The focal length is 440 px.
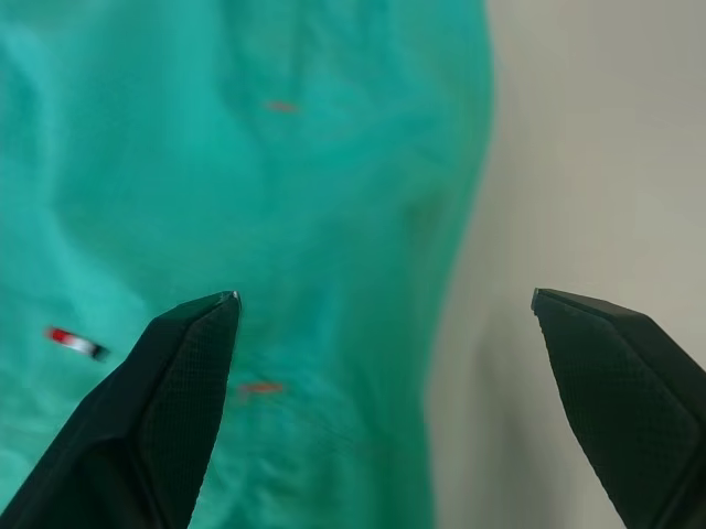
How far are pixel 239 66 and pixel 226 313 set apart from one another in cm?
11.1

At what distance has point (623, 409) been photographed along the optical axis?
0.230 ft

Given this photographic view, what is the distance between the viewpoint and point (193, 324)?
7.7cm

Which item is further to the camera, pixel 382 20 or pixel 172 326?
pixel 382 20

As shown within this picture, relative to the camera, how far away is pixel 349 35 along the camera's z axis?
16.7 centimetres

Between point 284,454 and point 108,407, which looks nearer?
point 108,407

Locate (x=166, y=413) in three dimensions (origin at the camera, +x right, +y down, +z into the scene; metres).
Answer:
(-0.028, 0.022, 0.064)

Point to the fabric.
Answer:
(221, 165)

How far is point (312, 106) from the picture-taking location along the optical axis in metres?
0.159

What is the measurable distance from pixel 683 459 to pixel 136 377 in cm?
7.9

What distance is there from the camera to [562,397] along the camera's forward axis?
0.093m

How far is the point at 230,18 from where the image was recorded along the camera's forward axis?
0.167 meters

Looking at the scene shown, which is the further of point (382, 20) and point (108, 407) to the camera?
point (382, 20)

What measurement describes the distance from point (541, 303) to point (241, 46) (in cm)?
14.2

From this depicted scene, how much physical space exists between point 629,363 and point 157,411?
7.3 centimetres

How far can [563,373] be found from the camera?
3.61 inches

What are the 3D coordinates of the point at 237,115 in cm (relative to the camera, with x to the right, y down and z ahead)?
(-4.2, -5.5, 15.7)

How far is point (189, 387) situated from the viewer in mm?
72
